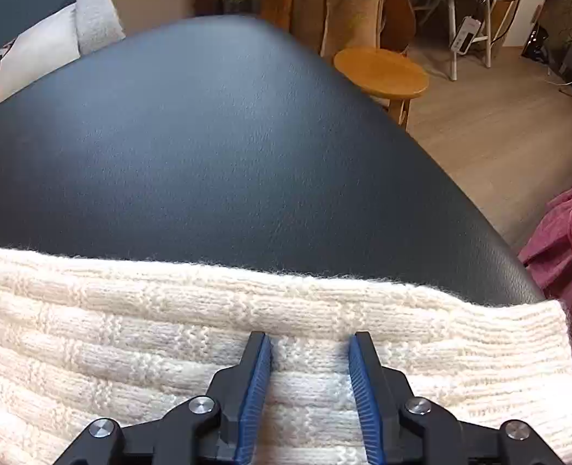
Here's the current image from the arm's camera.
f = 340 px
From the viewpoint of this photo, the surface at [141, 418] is 109 mm away.
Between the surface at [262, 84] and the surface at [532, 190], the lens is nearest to the surface at [262, 84].
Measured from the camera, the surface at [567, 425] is 93 mm away.
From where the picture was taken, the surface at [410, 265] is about 149 mm away.
